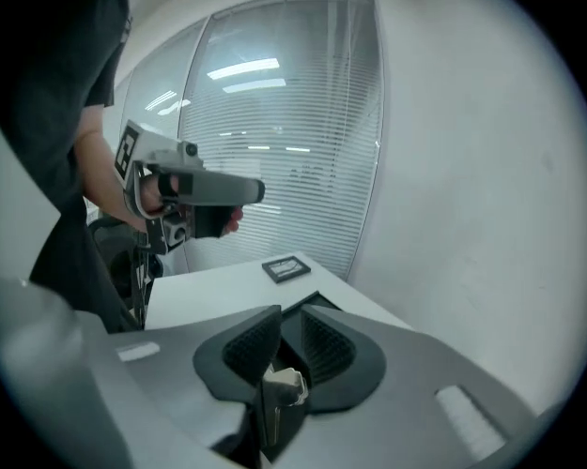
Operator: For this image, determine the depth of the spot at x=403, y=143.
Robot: It's 47 cm away.
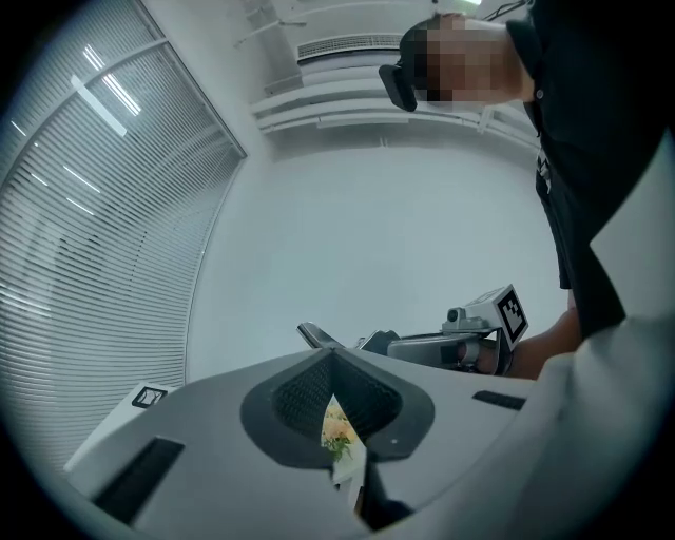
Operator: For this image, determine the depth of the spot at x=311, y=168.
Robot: It's 122 cm away.
